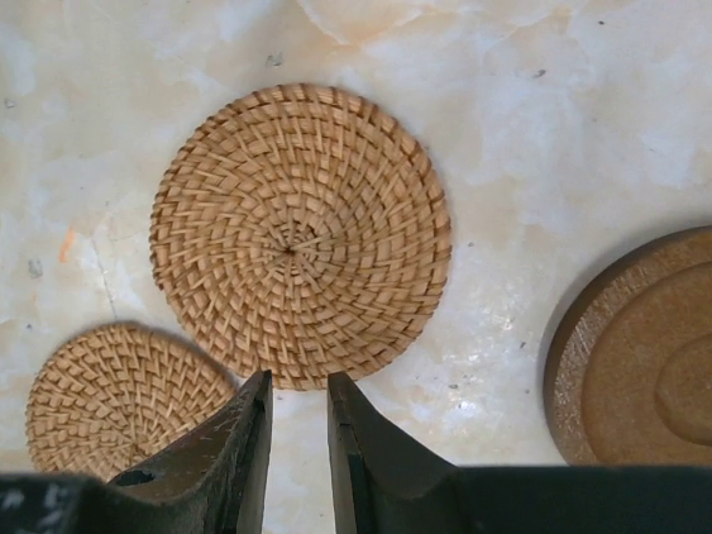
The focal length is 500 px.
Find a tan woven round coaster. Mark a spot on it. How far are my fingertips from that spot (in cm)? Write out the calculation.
Where the fingertips would meet: at (299, 375), depth ≈ 14.9 cm
Tan woven round coaster: at (300, 234), depth ≈ 17.3 cm
Ahead = object depth - fingertip depth = 17.3 - 14.9 = 2.4 cm
Right of the fingertips ≈ 0.0 cm
Down from the fingertips ≈ -4.6 cm
Distance = √(ahead² + right² + down²) = √(2.4² + 0.0² + (-4.6)²) = 5.2 cm
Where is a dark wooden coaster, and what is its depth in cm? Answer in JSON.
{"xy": [631, 366], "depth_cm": 16.5}
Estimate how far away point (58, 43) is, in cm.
17.3
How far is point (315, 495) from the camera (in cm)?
20.2
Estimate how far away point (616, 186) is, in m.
0.163
